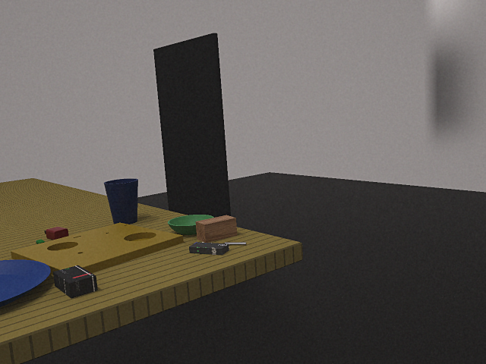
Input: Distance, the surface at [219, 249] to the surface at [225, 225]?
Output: About 3.7 inches
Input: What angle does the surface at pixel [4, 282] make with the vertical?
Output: About 90°
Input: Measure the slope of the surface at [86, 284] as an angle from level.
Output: About 90°
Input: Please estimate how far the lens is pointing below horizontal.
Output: About 9°
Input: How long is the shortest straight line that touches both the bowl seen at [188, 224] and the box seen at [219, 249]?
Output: About 2.6 inches
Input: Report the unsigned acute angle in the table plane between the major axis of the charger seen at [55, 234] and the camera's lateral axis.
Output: About 41°
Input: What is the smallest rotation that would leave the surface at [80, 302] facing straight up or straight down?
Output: About 0°
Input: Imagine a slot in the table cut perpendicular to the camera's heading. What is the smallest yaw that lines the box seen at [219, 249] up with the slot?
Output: About 22°
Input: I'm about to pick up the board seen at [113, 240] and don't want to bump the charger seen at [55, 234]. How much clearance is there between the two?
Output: About 1.4 inches
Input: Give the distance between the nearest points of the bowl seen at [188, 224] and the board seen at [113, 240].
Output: About 0.5 inches
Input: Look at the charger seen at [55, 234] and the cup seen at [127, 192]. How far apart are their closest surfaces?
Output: About 3.9 inches
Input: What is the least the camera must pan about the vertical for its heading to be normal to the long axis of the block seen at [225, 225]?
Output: About 33°
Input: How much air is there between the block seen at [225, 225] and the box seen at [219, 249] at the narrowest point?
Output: About 1.2 inches
